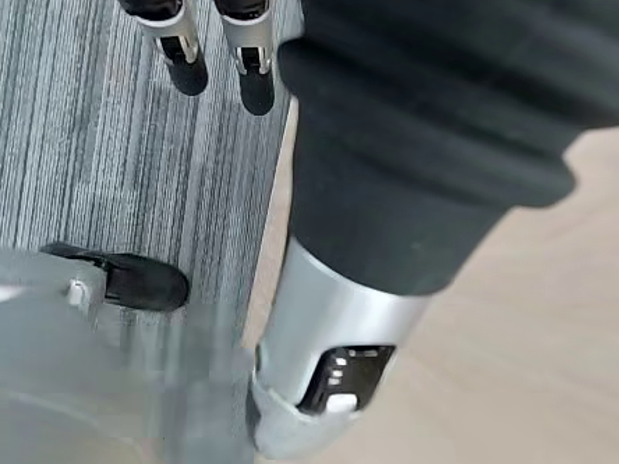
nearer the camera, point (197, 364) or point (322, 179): Point (322, 179).
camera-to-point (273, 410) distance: 0.09 m.
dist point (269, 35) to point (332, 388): 0.14 m.
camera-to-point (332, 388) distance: 0.08 m.
